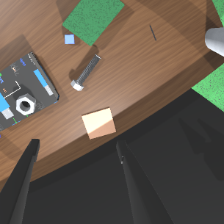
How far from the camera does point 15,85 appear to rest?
36.1 centimetres

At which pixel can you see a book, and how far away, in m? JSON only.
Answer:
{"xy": [13, 87], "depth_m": 0.363}

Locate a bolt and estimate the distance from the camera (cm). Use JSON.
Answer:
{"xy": [85, 73], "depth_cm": 39.4}

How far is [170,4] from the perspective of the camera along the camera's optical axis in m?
0.373

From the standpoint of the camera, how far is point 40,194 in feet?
3.218

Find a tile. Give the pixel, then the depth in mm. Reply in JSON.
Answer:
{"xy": [99, 123], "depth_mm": 470}

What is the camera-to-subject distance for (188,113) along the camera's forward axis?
884 mm

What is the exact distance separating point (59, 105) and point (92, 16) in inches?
8.59

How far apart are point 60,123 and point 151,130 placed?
1.953 ft

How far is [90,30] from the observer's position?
1.104ft

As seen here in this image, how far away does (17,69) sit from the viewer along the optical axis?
347 mm

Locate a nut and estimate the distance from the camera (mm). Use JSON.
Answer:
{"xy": [24, 109], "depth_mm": 378}

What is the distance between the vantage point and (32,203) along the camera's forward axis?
0.944m

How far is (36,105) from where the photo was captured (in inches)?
15.32

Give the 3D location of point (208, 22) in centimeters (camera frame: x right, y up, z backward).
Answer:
(25.6, 21.4, -40.4)

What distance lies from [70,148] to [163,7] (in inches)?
16.53

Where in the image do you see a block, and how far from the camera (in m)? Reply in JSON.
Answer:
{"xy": [69, 39], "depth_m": 0.356}

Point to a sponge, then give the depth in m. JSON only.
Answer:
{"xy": [93, 14], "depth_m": 0.324}

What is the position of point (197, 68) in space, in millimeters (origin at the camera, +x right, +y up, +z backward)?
(224, 106, -452)
